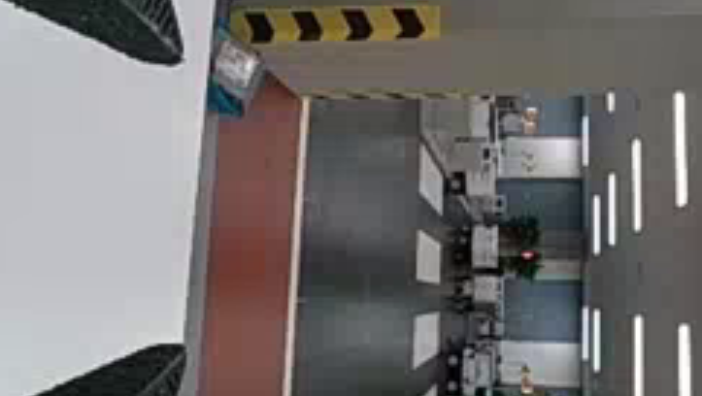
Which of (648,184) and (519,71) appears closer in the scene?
(519,71)

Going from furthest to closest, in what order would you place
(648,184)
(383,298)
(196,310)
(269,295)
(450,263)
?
(450,263) > (648,184) > (383,298) > (269,295) > (196,310)

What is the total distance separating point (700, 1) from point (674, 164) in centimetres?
519.0

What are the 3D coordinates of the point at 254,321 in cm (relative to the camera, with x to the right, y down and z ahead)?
(-40.7, 53.9, 281.1)

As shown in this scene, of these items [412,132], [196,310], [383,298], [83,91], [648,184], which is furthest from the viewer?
[648,184]

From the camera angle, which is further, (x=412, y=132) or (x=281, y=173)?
(x=412, y=132)

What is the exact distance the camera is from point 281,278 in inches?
122.21

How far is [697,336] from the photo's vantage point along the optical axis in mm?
5401

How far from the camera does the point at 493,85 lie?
2.761m

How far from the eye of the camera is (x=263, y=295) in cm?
290.1

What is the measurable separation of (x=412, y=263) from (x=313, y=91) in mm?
3707

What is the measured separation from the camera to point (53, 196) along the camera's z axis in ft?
1.406

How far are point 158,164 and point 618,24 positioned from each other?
6.460ft

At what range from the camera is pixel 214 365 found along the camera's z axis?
8.087 feet

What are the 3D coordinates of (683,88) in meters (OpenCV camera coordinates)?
(1.458, -0.481, 2.621)

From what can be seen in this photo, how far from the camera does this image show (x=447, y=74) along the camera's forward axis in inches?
104.72

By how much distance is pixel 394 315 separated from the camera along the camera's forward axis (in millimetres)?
5733

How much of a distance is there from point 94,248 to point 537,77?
2421mm

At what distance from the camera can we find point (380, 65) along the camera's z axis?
2.611 m

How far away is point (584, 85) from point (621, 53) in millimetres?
368

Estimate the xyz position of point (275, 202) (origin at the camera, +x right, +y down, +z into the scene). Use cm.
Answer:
(-34.1, 2.1, 300.9)

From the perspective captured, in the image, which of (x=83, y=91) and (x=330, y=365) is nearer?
(x=83, y=91)

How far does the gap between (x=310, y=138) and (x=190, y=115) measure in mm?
2899
